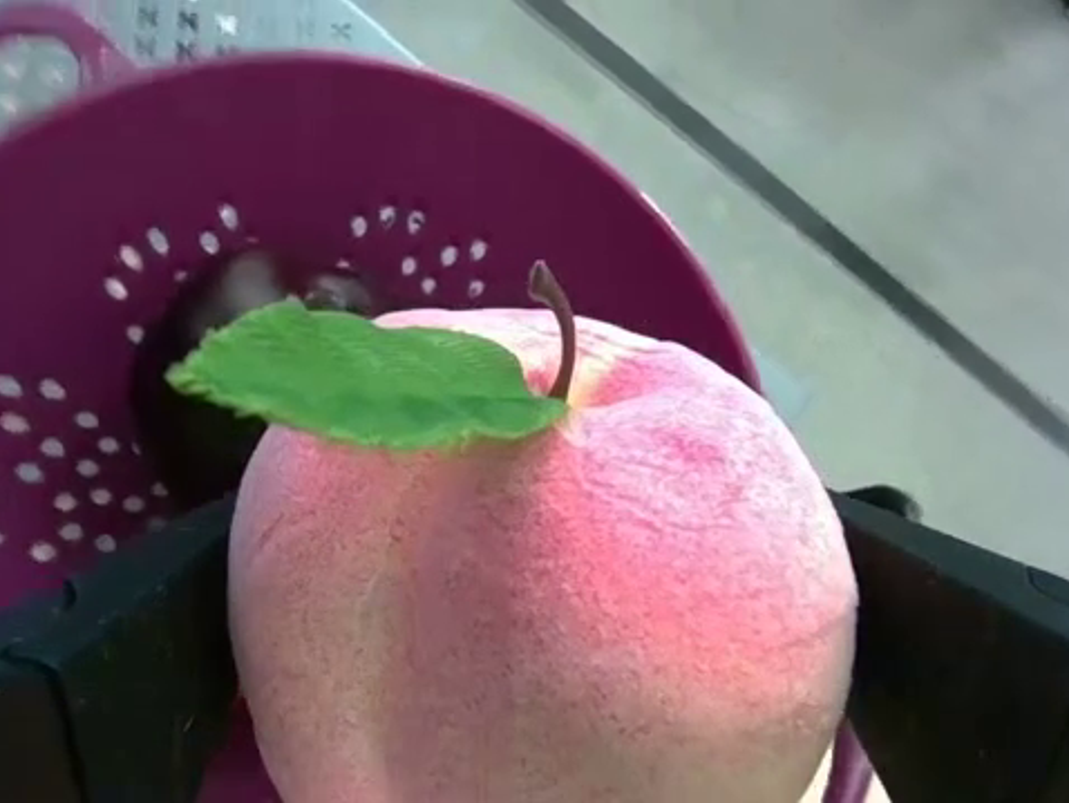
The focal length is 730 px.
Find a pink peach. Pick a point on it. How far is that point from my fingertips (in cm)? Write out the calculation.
Where the fingertips would meet: pixel (542, 521), depth ~ 10.9 cm
Pink peach: pixel (540, 591), depth ~ 7.3 cm
Ahead = object depth - fingertip depth = 7.3 - 10.9 = -3.6 cm
Right of the fingertips ~ -0.4 cm
Down from the fingertips ~ 0.1 cm
Distance = sqrt(ahead**2 + right**2 + down**2) = sqrt((-3.6)**2 + (-0.4)**2 + 0.1**2) = 3.6 cm
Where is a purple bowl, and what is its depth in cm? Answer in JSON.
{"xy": [5, 446], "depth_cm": 12.0}
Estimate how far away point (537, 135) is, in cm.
14.1
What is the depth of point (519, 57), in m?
1.523
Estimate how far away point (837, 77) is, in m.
1.731
